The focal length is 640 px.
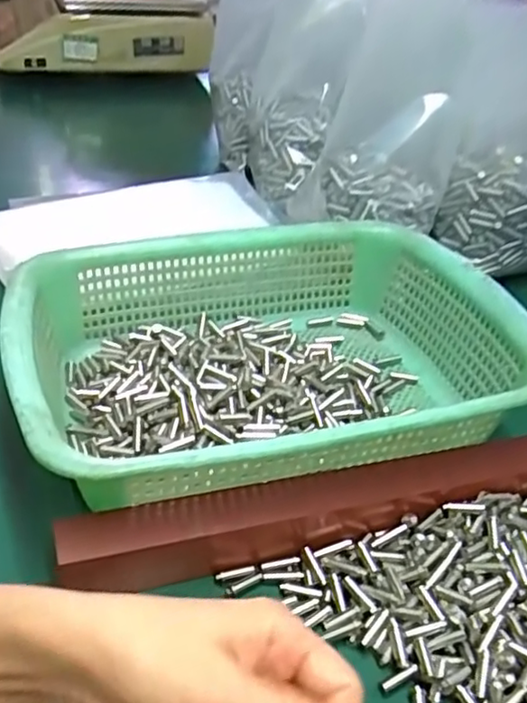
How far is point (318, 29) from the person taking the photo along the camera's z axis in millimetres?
639

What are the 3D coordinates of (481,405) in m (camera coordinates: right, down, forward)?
(0.109, 0.028, 0.326)

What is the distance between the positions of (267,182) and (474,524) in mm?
440

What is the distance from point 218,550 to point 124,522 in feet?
0.20

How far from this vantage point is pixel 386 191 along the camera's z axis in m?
0.56

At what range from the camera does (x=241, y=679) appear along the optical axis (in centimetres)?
20.7

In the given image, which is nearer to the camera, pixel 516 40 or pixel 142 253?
pixel 142 253

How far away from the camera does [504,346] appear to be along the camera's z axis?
0.40 m

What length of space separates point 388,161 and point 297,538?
14.67 inches

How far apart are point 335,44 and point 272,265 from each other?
0.861ft

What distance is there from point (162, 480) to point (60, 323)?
7.37 inches

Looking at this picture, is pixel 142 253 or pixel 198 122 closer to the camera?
pixel 142 253

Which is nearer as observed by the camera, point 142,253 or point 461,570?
point 461,570

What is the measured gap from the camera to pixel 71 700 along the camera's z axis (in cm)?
22.3

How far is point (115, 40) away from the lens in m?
0.95

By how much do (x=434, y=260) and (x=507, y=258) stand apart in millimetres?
158

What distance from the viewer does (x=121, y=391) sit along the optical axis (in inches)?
15.47

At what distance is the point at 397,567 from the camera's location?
33.1 centimetres

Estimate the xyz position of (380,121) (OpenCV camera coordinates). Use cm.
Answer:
(9.6, -18.9, 56.1)

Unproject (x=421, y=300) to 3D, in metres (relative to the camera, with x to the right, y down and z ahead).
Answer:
(0.114, -0.036, 0.477)

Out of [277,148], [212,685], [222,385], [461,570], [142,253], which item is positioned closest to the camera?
[212,685]

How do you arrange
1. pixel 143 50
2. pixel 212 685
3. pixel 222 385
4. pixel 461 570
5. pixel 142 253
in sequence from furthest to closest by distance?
pixel 143 50 > pixel 142 253 > pixel 222 385 > pixel 461 570 > pixel 212 685

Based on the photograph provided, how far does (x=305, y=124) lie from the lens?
0.66m
